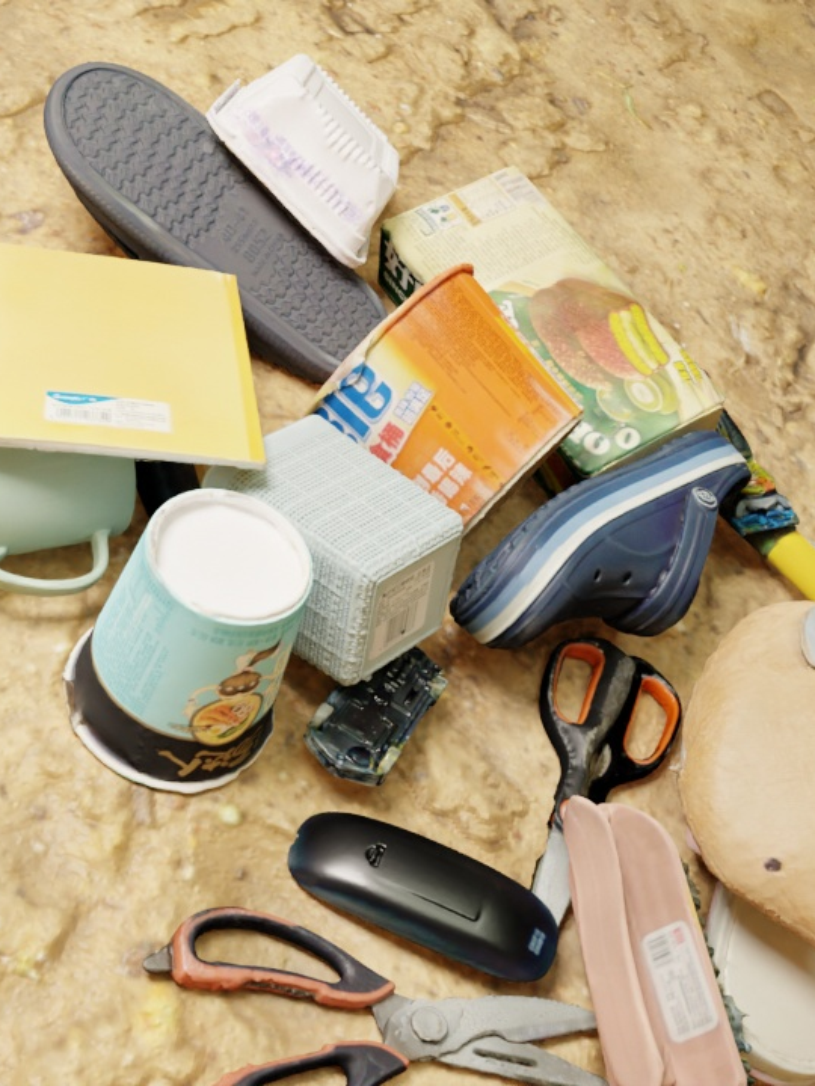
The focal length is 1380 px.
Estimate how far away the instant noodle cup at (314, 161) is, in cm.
92.8
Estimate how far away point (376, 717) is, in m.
0.70
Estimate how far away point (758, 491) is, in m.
0.90
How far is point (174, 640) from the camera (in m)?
0.60
